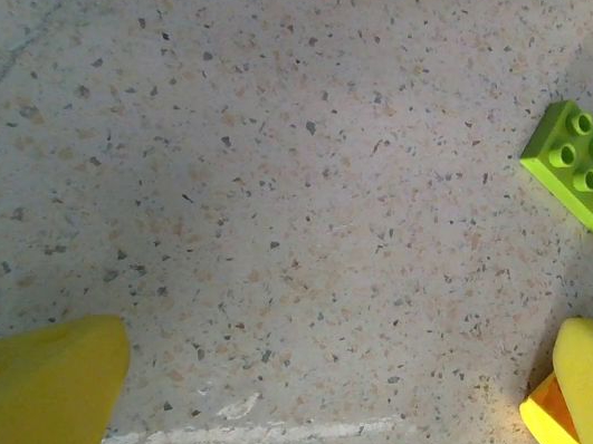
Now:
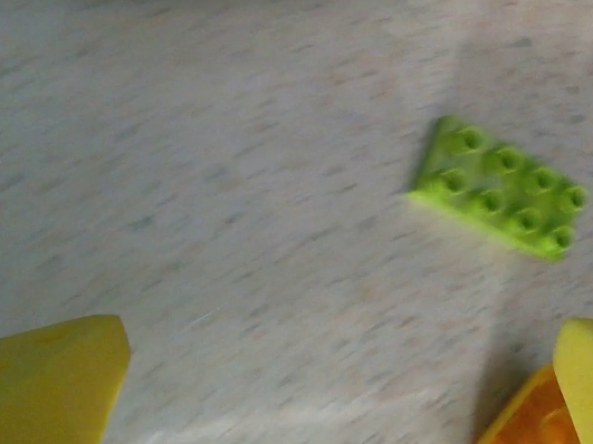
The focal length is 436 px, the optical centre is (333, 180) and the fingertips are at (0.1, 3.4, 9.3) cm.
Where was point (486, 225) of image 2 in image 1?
[577, 202]
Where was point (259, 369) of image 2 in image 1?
[380, 287]
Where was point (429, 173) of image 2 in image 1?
[547, 143]
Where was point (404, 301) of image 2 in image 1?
[501, 254]
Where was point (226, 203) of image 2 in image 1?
[381, 127]
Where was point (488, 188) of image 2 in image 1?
[590, 168]
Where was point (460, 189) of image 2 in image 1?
[570, 162]
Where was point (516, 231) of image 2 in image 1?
out of view
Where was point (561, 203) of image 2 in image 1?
out of view
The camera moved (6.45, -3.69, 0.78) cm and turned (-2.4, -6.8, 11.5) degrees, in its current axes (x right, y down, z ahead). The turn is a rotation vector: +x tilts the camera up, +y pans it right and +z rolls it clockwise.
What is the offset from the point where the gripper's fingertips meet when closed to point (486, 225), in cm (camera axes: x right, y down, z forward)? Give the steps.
Same point in image 1: (577, 202)
Lens distortion: small
With the camera's turn undone = (577, 202) rotated by (2.4, 6.8, -11.5) degrees = (648, 126)
Disparity in x = 648 - 486 = 162 px
Pixels from centre = 648 - 333 = 315 px
Depth = (focal length * move right - pixels from centre * move ahead) / disparity = (436 * 6.45 - 315 * 0.78) / 162 = (2812.2 - 245.7) / 162 = 2566.5 / 162 = 15.8 cm
Right of the camera = (x - centre x) * depth / focal length = (486 - 333) * 15.8 / 436 = 5.5 cm
Down from the camera = (y - centre y) * depth / focal length = (225 - 180) * 15.8 / 436 = 1.6 cm
From the fingertips = (right, down, depth) - fingertips = (5.5, 1.6, 15.8) - (0.1, 3.4, 9.3) = (5.4, -1.8, 6.5) cm
Between the fingers? no
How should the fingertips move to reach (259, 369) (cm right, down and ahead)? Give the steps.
Same point in image 1: (380, 287)
Lens distortion: small
With the camera's turn undone = (380, 287) rotated by (2.4, 6.8, -11.5) degrees = (451, 253)
Disparity in x = 451 - 259 = 192 px
Pixels from centre = 451 - 333 = 118 px
Depth = (focal length * move right - pixels from centre * move ahead) / disparity = (436 * 6.45 - 118 * 0.78) / 192 = (2812.2 - 92.04) / 192 = 2720.16 / 192 = 14.2 cm
Right of the camera = (x - centre x) * depth / focal length = (259 - 333) * 14.2 / 436 = -2.4 cm
Down from the camera = (y - centre y) * depth / focal length = (369 - 180) * 14.2 / 436 = 6.2 cm
From the fingertips = (right, down, depth) - fingertips = (-2.4, 6.2, 14.2) - (0.1, 3.4, 9.3) = (-2.5, 2.8, 4.9) cm
Between the fingers? no
